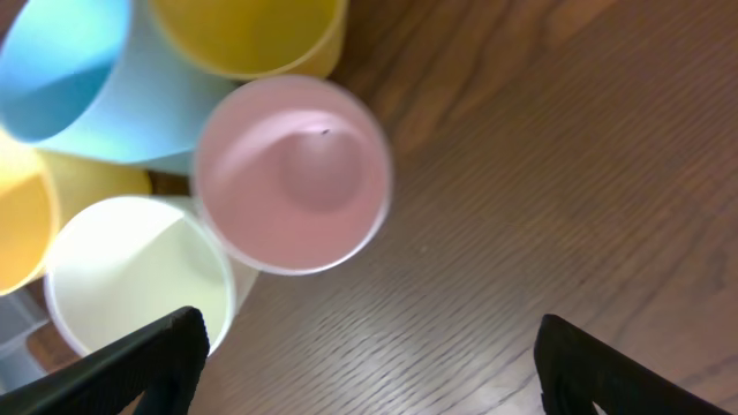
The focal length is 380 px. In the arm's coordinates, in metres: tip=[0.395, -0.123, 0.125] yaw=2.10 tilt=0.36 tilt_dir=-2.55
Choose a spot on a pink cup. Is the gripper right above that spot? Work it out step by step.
Pink cup: pixel (293, 176)
Where the gripper would land: (372, 247)
Error right in the picture ≈ -0.045 m
Error up in the picture ≈ 0.042 m
Picture right, in the arm's axes = (cos(yaw), sin(yaw)) = (cos(2.10), sin(2.10)) = (-0.505, 0.863)
Picture up, in the arm's axes = (-sin(yaw), cos(yaw)) = (-0.863, -0.505)
Move = error right × picture right + error up × picture up = -0.045 × (-0.505, 0.863) + 0.042 × (-0.863, -0.505) = (-0.014, -0.060) m
Goal = tip + move = (0.395, -0.123) + (-0.014, -0.060) = (0.381, -0.183) m
Length of the move = √((-0.014)² + (-0.060)²) = 0.062 m
Lined up (within 0.02 m)? 0.062 ≥ 0.02, so no
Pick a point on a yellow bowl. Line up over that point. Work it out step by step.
Yellow bowl: pixel (251, 39)
Where the gripper would land: (372, 247)
Error right in the picture ≈ -0.070 m
Error up in the picture ≈ 0.122 m
Picture right, in the arm's axes = (cos(yaw), sin(yaw)) = (cos(2.10), sin(2.10)) = (-0.505, 0.863)
Picture up, in the arm's axes = (-sin(yaw), cos(yaw)) = (-0.863, -0.505)
Move = error right × picture right + error up × picture up = -0.070 × (-0.505, 0.863) + 0.122 × (-0.863, -0.505) = (-0.070, -0.122) m
Goal = tip + move = (0.395, -0.123) + (-0.070, -0.122) = (0.325, -0.245) m
Length of the move = √((-0.070)² + (-0.122)²) = 0.141 m
Lined up before moving (within 0.02 m)? 0.141 ≥ 0.02, so no
